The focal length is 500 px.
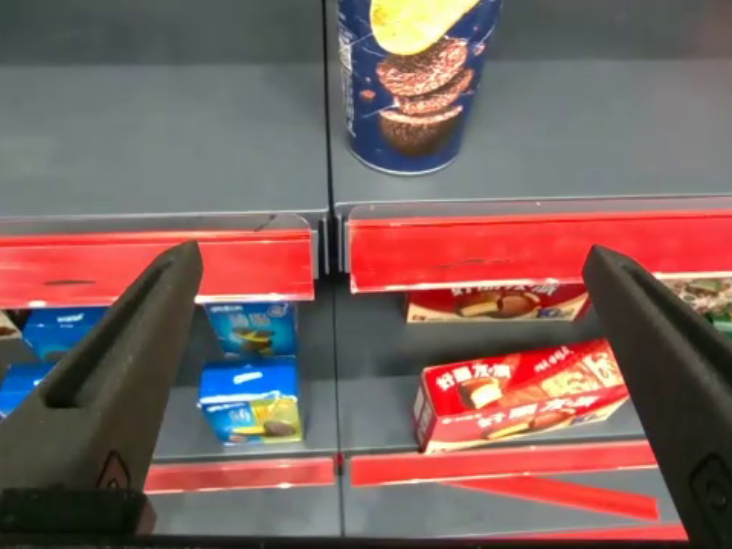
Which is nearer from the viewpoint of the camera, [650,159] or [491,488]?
[650,159]

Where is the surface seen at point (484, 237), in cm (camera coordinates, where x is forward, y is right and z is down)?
(27.5, 6.5, -2.1)

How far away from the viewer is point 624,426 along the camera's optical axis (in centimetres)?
60.4

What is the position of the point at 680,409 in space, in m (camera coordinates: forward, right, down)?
(0.088, 0.055, 0.024)

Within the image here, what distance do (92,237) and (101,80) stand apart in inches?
5.29

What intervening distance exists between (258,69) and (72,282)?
0.185m

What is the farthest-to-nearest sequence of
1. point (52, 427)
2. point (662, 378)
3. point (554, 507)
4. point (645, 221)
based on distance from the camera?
point (554, 507)
point (645, 221)
point (662, 378)
point (52, 427)

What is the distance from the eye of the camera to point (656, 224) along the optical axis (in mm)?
275

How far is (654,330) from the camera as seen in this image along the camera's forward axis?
9.6 centimetres

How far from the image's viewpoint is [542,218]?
272mm

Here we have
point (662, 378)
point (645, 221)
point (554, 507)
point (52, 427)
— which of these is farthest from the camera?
point (554, 507)

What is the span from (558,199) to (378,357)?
1.376 feet

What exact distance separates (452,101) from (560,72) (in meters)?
0.129

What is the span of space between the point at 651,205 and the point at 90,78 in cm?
35.6

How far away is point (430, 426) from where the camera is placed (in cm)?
53.7

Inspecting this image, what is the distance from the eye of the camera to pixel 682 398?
0.088 m

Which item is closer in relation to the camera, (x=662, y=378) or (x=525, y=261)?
(x=662, y=378)

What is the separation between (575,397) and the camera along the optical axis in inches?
20.94

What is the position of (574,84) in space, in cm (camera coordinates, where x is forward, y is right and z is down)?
(33.5, 13.9, -12.8)

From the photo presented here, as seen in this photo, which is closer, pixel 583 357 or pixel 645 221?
pixel 645 221

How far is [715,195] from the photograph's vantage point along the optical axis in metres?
0.277

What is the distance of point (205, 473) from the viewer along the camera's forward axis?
1.872ft

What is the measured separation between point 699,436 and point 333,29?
1.237ft
